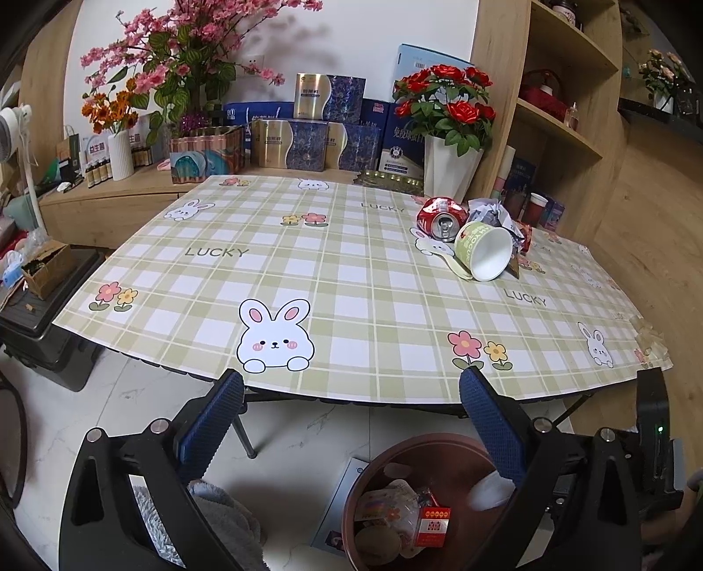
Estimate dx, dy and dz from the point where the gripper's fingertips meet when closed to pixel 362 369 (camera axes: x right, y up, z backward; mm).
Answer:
(12, -34, -103)

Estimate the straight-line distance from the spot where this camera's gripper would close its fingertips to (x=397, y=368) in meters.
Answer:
0.122

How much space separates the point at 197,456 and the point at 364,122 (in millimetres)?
958

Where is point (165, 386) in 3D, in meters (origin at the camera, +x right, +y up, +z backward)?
(-0.549, -0.281, -0.634)

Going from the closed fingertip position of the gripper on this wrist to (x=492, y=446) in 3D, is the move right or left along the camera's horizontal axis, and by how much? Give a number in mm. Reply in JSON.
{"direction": "right", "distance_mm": 50}

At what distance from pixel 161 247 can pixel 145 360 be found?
208 mm

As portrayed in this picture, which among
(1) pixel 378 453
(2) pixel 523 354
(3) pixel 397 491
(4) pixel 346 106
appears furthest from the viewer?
(4) pixel 346 106

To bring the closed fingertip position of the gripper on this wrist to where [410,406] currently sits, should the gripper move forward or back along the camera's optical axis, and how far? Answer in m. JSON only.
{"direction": "forward", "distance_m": 0.083}

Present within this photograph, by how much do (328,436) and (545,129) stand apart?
1.242 meters

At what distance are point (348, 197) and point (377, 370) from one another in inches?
16.75

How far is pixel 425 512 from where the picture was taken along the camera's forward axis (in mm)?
378

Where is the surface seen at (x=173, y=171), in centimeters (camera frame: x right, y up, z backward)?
(-52.3, 36.0, -62.1)

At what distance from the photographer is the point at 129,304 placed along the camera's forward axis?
0.238m

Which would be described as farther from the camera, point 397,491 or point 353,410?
point 353,410

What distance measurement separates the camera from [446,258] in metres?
0.409

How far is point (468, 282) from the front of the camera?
14.52 inches

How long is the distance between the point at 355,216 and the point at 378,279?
19.2 centimetres

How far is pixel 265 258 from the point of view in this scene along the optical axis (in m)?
0.343

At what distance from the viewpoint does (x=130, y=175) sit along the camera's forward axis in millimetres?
735

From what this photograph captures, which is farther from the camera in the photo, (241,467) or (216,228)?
(241,467)

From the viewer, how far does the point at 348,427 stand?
661 millimetres

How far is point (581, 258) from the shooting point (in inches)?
23.63

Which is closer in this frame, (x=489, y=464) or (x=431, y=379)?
(x=431, y=379)

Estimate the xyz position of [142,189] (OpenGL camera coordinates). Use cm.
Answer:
(-67.1, 33.2, -63.7)

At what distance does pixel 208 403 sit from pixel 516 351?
315 mm

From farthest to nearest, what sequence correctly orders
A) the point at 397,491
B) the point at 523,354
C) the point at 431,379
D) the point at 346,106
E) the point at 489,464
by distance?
the point at 346,106, the point at 397,491, the point at 489,464, the point at 523,354, the point at 431,379

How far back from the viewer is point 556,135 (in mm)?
653
